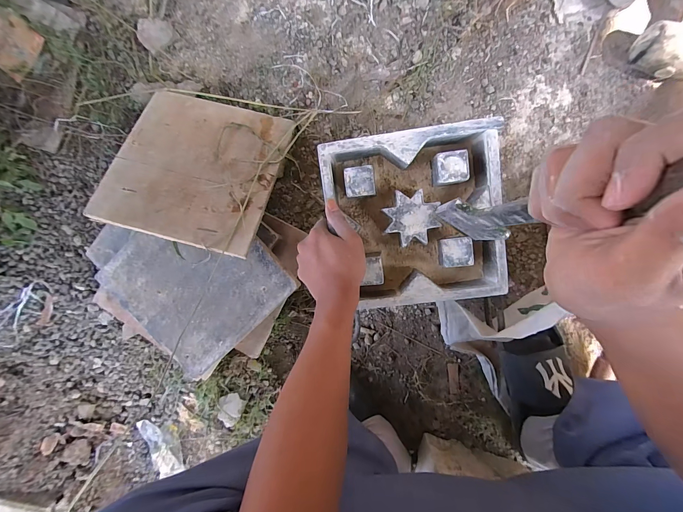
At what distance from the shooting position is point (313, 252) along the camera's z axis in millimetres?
395

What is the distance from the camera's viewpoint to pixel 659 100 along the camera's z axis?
1.552 feet

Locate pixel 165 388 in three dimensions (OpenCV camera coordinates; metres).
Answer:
(-0.345, 0.260, 0.594)

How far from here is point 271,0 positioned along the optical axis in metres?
0.506

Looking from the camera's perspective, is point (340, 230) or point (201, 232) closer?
point (340, 230)

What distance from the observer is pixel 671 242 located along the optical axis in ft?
0.346

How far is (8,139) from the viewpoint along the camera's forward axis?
0.521m

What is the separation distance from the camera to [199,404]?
23.39 inches

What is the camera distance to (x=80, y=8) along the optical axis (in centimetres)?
51.7

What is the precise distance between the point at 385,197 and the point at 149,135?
1.288 ft

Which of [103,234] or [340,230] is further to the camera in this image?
[103,234]

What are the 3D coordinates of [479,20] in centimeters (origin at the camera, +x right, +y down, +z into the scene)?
(21.7, -37.3, 47.9)

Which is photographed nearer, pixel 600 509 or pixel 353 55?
pixel 600 509

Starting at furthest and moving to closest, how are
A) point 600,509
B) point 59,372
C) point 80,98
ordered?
point 59,372 > point 80,98 > point 600,509

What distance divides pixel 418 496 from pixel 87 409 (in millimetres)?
654

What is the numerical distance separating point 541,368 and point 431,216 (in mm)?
303

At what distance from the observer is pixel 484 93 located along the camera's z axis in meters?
0.495

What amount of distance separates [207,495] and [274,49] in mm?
612

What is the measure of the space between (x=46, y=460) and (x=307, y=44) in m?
0.974

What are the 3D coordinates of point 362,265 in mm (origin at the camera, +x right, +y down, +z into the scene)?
(27, 13, 393)

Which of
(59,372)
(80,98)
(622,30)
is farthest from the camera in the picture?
(59,372)

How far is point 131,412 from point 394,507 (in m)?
0.571

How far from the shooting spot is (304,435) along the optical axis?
9.61 inches
